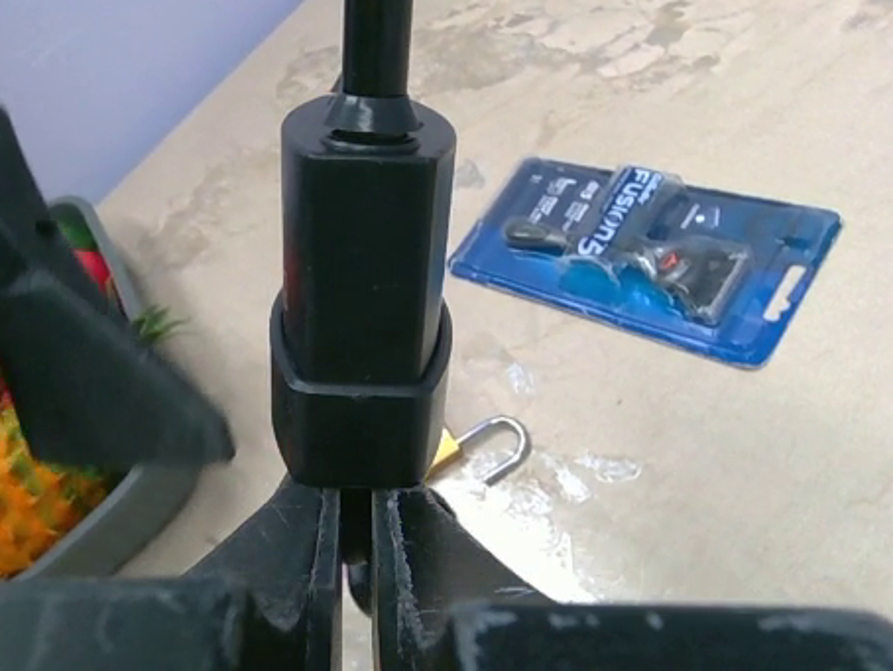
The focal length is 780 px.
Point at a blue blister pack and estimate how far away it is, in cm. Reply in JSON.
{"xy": [697, 268], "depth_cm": 40.1}
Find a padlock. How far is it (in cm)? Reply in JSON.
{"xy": [496, 424], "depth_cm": 42.0}
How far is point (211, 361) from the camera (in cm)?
54.9
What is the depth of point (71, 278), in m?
0.20
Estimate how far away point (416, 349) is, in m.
0.10
